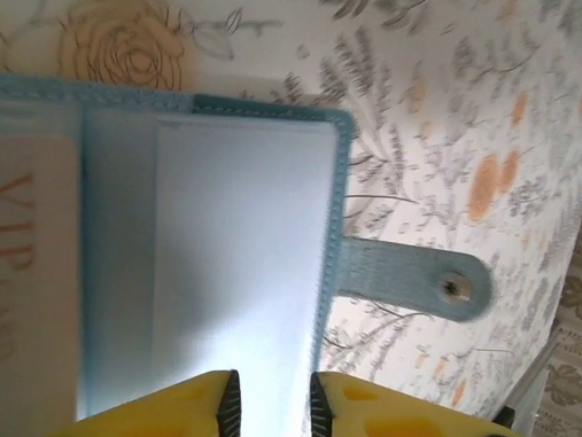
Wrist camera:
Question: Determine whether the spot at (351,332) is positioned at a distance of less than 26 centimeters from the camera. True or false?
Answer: True.

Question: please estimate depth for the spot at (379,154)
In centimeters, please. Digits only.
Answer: 16.5

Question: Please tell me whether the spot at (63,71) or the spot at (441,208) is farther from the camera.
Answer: spot at (441,208)

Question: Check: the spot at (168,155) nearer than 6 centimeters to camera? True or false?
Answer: False.

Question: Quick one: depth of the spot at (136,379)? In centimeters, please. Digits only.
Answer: 9.3

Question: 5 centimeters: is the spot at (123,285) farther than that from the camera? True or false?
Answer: True.

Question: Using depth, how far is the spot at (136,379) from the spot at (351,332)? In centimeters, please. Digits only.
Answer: 10.8

